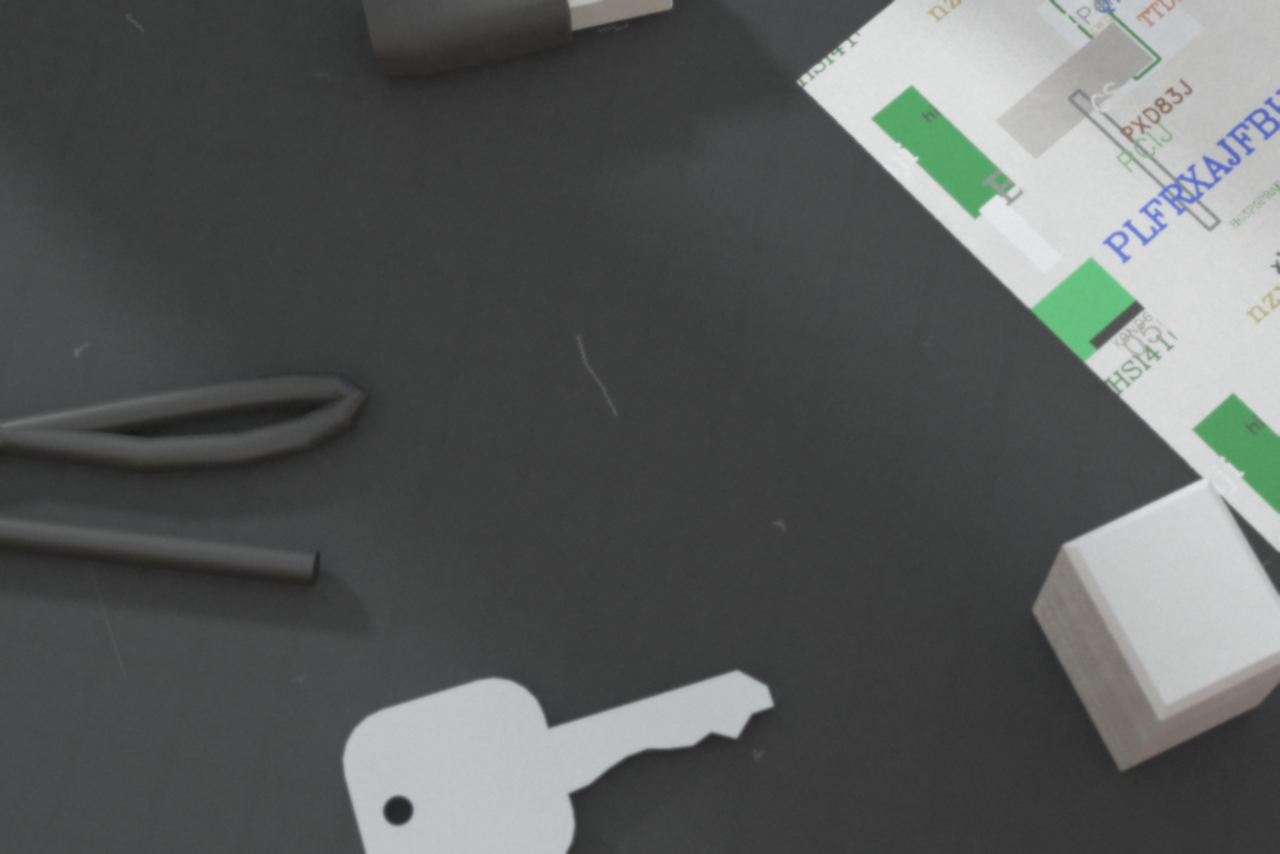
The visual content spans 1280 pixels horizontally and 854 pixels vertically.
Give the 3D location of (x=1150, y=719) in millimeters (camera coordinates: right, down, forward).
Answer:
(61, 35, 294)

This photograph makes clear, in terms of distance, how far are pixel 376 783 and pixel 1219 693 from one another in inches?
4.17

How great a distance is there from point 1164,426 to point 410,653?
0.347ft

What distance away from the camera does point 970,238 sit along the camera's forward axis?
0.344 meters

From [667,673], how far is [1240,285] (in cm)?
9.6

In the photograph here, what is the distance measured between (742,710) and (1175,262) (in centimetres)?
8.8

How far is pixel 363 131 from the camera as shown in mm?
352

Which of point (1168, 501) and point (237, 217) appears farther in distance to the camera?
point (237, 217)

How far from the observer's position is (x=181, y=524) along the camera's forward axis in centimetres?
33.3

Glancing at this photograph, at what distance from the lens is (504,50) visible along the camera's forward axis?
35.0cm

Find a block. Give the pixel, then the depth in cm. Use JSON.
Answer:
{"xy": [1163, 623], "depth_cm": 29.3}

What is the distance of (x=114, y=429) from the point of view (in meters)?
0.334

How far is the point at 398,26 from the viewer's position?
0.344 m

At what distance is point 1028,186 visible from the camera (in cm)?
34.7

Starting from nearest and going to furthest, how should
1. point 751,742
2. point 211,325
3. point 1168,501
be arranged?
point 1168,501, point 751,742, point 211,325

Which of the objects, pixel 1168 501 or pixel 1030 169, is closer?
pixel 1168 501

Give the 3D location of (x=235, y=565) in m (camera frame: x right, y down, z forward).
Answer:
(-0.053, 0.018, 0.326)

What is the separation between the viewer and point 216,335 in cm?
34.2
